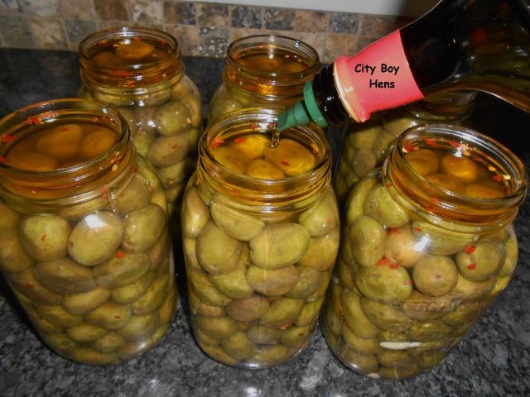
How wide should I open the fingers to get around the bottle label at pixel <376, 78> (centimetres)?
4 cm.

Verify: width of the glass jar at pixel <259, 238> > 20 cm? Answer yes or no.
No.

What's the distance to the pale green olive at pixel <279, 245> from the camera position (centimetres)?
41 cm.

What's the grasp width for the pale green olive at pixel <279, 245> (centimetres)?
3 cm.

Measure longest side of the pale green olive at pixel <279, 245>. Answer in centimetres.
4 cm.

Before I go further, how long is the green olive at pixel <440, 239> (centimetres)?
4 cm.

